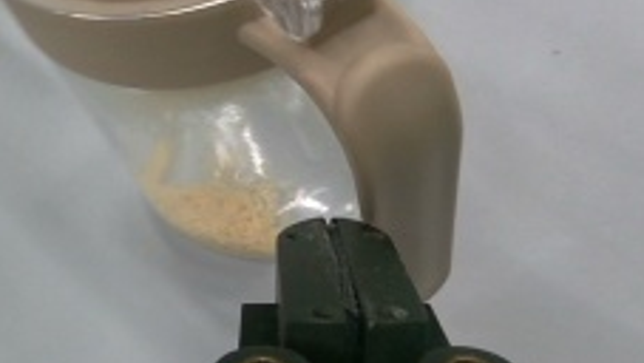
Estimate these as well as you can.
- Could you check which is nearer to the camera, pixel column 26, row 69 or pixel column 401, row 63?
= pixel column 401, row 63
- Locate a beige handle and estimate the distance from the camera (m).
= column 404, row 114, 0.092 meters
